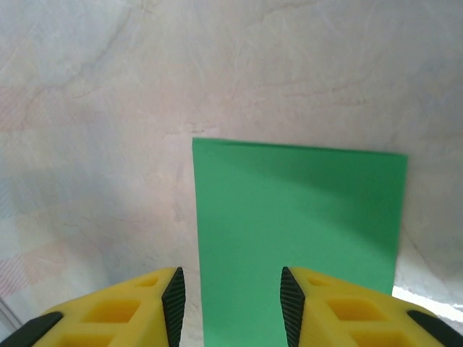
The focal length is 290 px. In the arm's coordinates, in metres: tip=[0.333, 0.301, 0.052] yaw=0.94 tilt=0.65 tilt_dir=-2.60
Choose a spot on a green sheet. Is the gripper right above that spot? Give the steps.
Green sheet: at (317, 209)
Spot straight below the gripper: (285, 236)
Gap right in the picture: about 0.013 m
Gap up in the picture: about 0.016 m
Picture right, in the arm's axes = (cos(yaw), sin(yaw)) = (cos(0.94), sin(0.94)) = (0.590, 0.808)
Picture up, in the arm's axes = (-sin(yaw), cos(yaw)) = (-0.808, 0.590)
Move = gap right * picture right + gap up * picture up = 0.013 * (0.590, 0.808) + 0.016 * (-0.808, 0.590) = (-0.005, 0.020) m
New position = tip + move = (0.333, 0.301) + (-0.005, 0.020) = (0.328, 0.321) m
Length of the move = sqrt((-0.005)^2 + 0.020^2) = 0.021 m
Lined up (within 0.02 m)? 0.021 >= 0.02, so no
